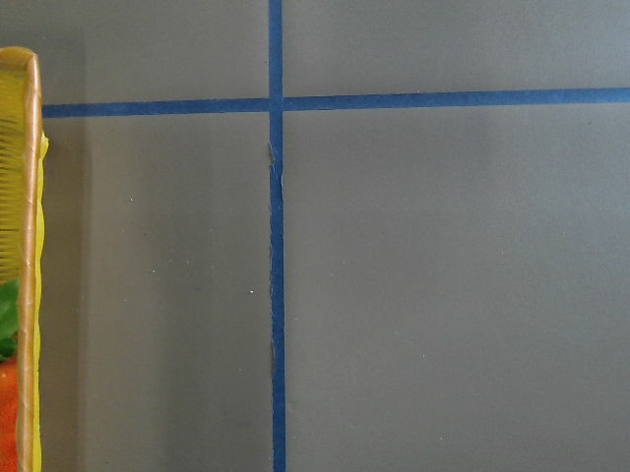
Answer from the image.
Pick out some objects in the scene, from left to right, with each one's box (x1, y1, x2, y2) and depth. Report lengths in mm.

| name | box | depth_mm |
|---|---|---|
| yellow wicker basket | [0, 47, 47, 472] | 285 |
| orange vegetable | [0, 357, 18, 472] | 323 |

